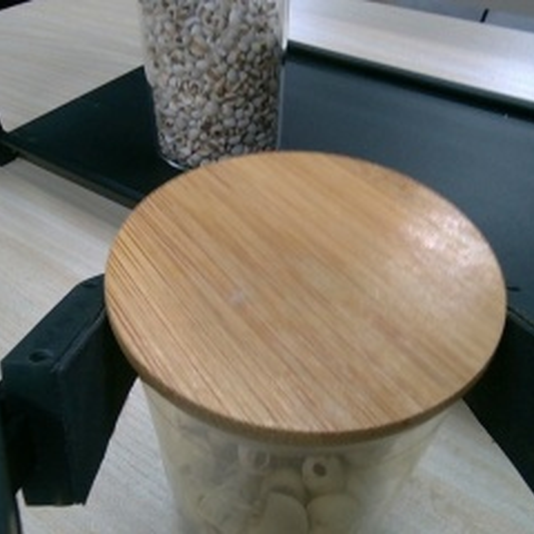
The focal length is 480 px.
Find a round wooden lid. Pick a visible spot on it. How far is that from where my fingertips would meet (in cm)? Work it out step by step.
Where the fingertips would meet: at (288, 304), depth ≈ 11.2 cm
Round wooden lid: at (305, 281), depth ≈ 6.9 cm
Forward = object depth − fingertip depth = 6.9 − 11.2 = -4.3 cm
Right of the fingertips ≈ -0.1 cm
Down from the fingertips ≈ -0.6 cm
Straight-line distance = √(forward² + right² + down²) = √((-4.3)² + (-0.1)² + (-0.6)²) = 4.3 cm
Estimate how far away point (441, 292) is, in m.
0.069
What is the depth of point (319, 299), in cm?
6.7
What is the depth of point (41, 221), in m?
0.219
